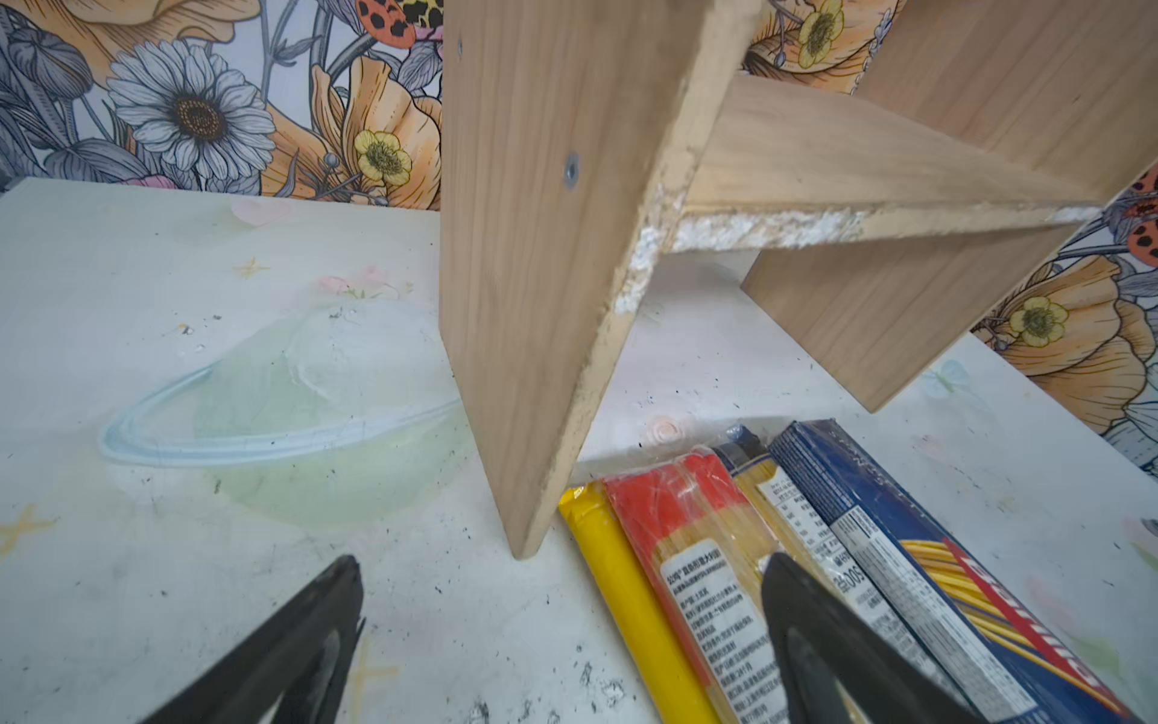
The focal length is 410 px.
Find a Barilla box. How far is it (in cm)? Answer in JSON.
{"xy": [1015, 670], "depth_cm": 19.8}
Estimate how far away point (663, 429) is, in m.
0.339
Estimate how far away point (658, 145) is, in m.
0.090
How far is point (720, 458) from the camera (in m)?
0.281
